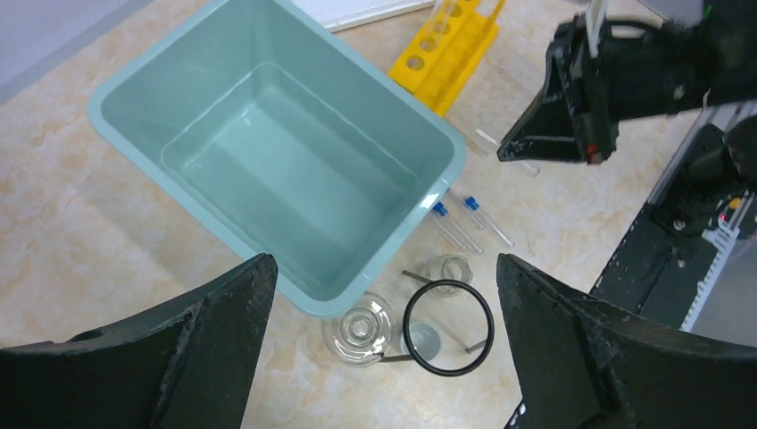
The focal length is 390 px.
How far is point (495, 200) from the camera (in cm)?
51.0
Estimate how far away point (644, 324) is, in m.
0.082
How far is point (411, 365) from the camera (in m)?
0.441
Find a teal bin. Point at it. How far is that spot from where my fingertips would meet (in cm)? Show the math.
Where the fingertips would meet: pixel (384, 264), depth: about 14.9 cm
Teal bin: pixel (290, 147), depth: about 49.1 cm
Ahead = object depth - fingertip depth = 49.1 - 14.9 = 34.2 cm
Right of the fingertips: about -12.0 cm
Down from the fingertips: about -10.5 cm
Total distance = sqrt(ahead^2 + right^2 + down^2) = sqrt(34.2^2 + (-12.0)^2 + (-10.5)^2) = 37.7 cm
